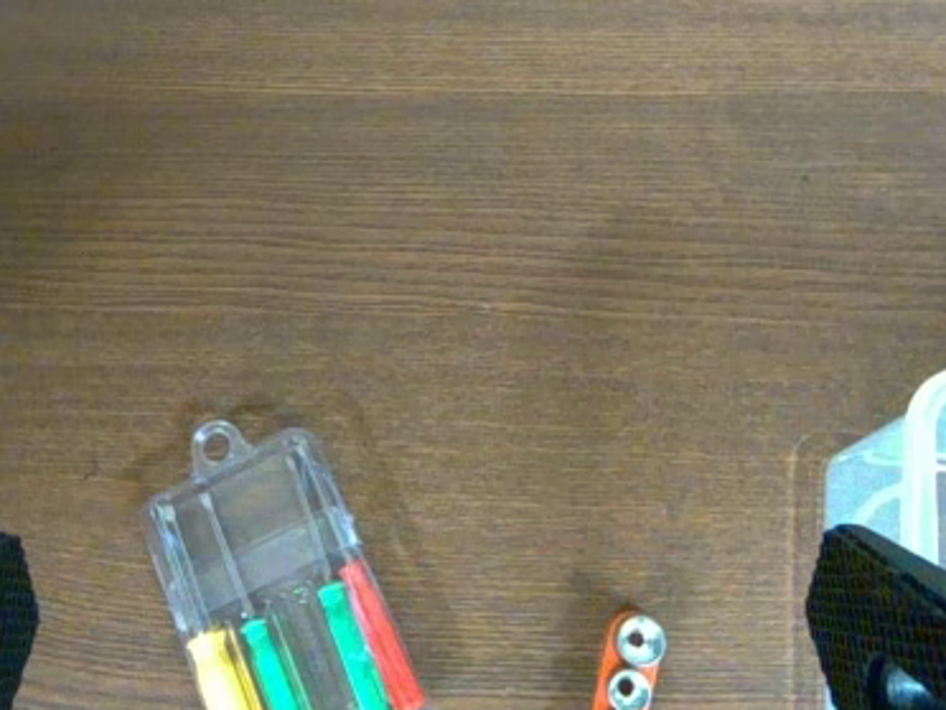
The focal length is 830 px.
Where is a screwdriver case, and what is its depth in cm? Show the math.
Position in the image: (286, 627)
Endpoints: (175, 626), (364, 558)
Size in the image = sqrt((364 - 175)^2 + (626 - 558)^2) = 201 px
Actual size ≈ 7.5 cm
Depth = focal length * actual size / size in the image = 830 * 7.5 / 201 = 31.0 cm
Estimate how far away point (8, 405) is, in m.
0.348
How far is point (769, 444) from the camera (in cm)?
31.3
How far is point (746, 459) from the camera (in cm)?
31.2
